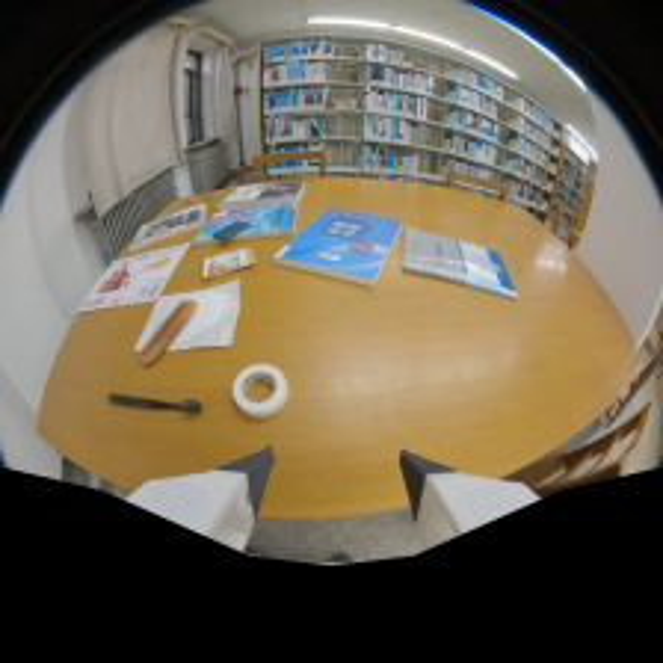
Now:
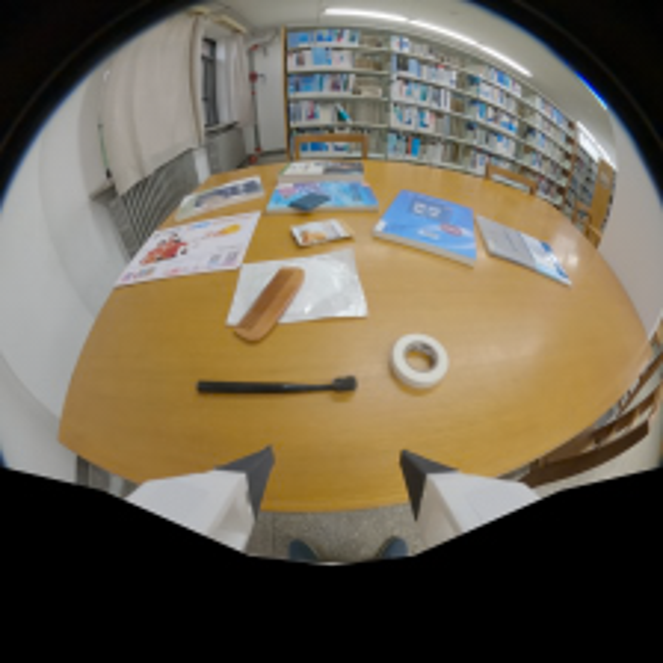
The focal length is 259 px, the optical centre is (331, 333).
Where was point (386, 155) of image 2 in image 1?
[361, 169]
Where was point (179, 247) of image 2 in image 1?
[124, 278]
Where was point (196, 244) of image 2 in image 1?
[136, 276]
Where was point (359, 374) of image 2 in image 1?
[206, 398]
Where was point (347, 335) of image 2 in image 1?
[210, 363]
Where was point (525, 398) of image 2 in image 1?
[385, 437]
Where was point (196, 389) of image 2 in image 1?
[108, 399]
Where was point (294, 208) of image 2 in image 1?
[216, 239]
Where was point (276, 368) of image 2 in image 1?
[155, 388]
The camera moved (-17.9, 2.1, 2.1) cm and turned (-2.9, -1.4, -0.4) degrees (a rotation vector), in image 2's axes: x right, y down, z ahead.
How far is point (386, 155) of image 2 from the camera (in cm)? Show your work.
Match in image 1: (361, 169)
Lens distortion: too large to triangulate
Depth by eye ≈ 203.2 cm
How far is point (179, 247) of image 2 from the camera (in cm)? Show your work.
Match in image 1: (124, 278)
Lens distortion: too large to triangulate
Depth by eye ≈ 46.4 cm
